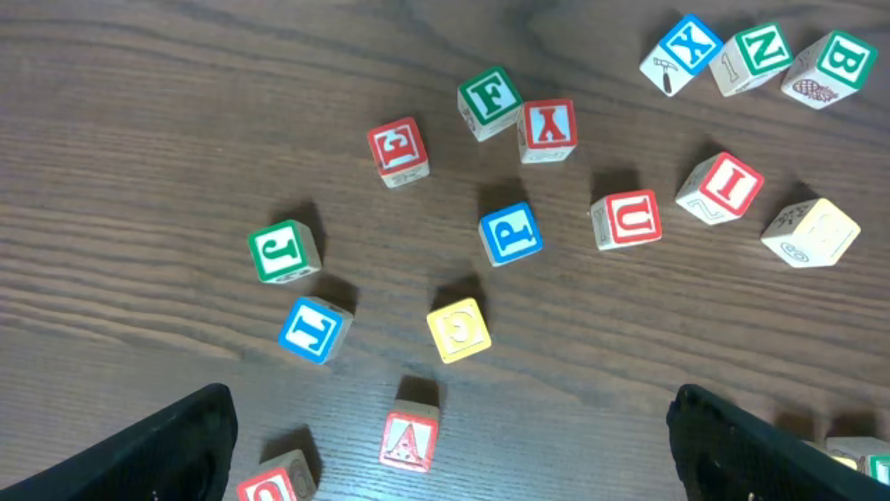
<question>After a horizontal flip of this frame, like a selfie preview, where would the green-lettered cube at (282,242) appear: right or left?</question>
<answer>right</answer>
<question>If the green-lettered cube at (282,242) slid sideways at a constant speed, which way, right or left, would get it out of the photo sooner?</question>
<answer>left</answer>
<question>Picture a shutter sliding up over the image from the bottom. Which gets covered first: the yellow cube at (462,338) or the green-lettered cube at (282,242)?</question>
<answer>the yellow cube</answer>
